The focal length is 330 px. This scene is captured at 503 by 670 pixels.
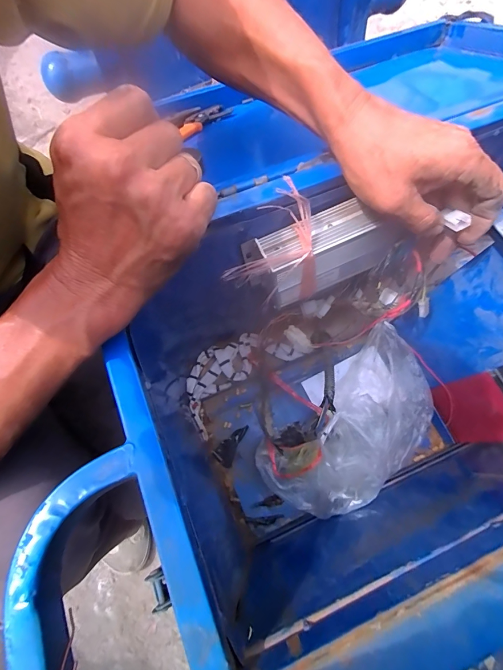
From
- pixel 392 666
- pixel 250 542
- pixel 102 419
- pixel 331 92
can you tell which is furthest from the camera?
pixel 250 542

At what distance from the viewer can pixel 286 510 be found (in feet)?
1.45

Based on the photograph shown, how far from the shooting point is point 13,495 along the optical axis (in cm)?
23.6

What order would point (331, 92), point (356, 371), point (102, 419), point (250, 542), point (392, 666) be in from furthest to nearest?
1. point (356, 371)
2. point (250, 542)
3. point (102, 419)
4. point (331, 92)
5. point (392, 666)

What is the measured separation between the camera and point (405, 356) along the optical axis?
1.485ft

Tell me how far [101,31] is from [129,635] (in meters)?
0.86

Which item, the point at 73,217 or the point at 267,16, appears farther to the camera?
the point at 267,16

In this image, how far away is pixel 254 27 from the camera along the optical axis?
267 millimetres

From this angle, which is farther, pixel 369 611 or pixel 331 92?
pixel 331 92

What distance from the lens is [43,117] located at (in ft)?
3.19

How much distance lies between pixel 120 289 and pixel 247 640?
0.789ft

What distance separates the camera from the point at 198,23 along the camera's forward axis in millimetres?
290

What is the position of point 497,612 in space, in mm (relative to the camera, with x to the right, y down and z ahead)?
(136, 154, 183)

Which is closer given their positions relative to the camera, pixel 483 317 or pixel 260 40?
pixel 260 40

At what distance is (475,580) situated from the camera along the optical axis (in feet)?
0.62

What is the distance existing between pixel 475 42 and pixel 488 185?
1.546 ft

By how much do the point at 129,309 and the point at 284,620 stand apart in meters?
0.23

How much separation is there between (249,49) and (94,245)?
8.81 inches

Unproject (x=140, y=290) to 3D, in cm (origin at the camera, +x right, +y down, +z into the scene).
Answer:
(-7.4, -2.9, 22.1)

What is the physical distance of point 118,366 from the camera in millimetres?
238

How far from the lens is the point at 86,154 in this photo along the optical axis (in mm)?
171

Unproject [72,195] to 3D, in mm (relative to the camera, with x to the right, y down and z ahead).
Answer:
(-98, -77, 182)

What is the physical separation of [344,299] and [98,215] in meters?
0.34
